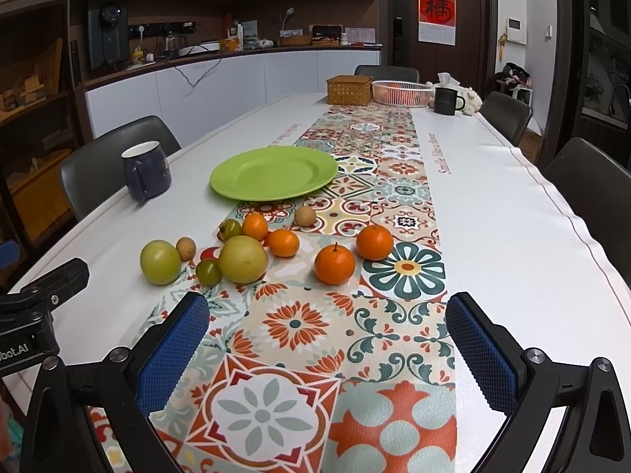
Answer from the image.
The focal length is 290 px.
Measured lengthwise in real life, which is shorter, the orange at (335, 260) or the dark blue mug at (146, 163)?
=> The orange.
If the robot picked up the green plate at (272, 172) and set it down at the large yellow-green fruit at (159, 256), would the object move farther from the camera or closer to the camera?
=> Closer.
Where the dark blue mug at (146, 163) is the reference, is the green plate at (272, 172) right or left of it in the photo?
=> Right.
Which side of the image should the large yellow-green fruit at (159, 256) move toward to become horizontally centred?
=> Right.
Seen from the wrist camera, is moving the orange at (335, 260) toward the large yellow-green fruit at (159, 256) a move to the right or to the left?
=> Left.
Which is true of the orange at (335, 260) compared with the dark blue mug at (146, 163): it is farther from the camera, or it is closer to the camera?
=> Closer.
